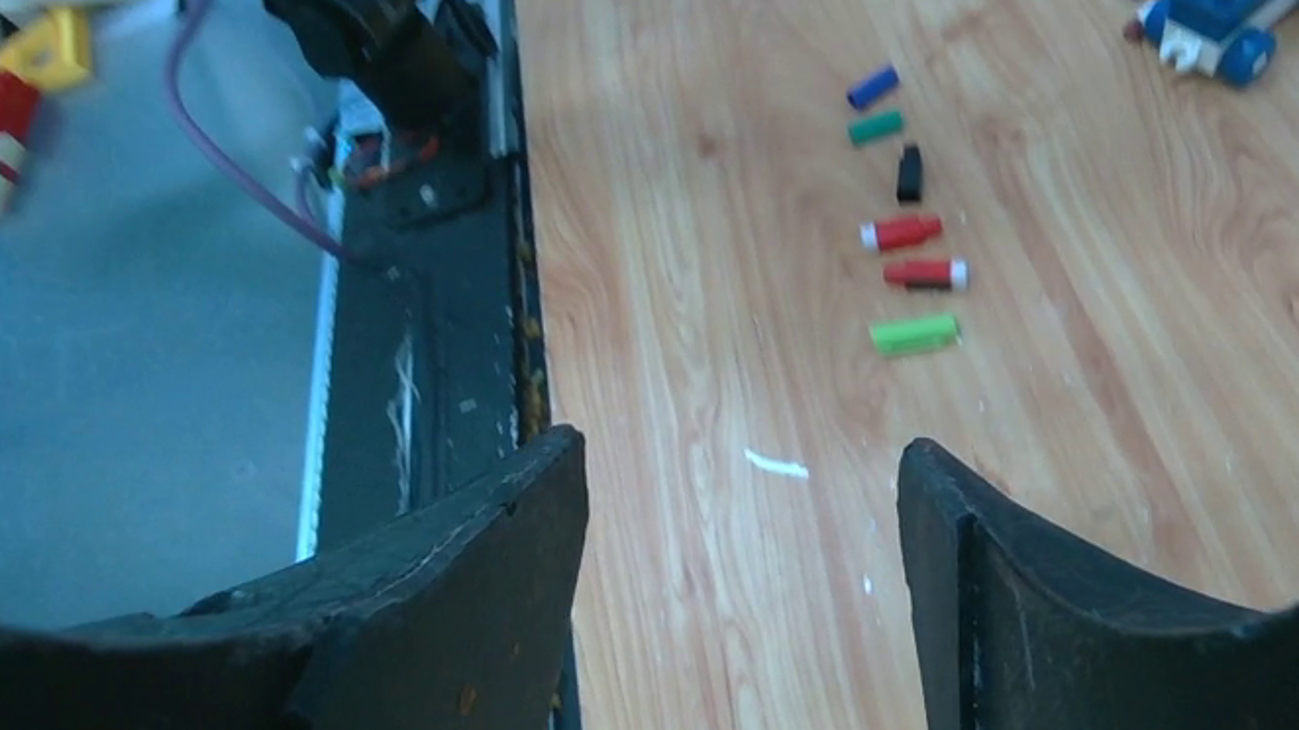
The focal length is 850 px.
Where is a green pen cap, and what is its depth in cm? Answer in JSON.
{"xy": [925, 334], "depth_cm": 40.3}
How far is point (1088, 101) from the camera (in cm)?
45.2
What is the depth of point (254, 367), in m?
0.512
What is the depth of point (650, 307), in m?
0.461
